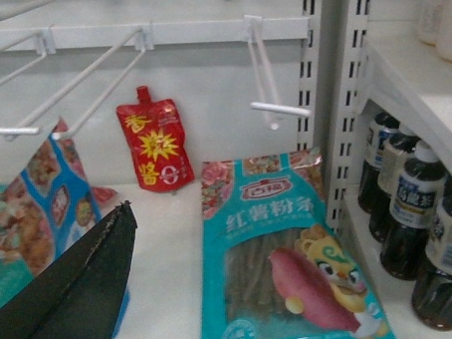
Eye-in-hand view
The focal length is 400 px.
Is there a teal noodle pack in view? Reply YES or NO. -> YES.
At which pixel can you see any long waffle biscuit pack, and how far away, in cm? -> I can't tell, because I don't see any long waffle biscuit pack.
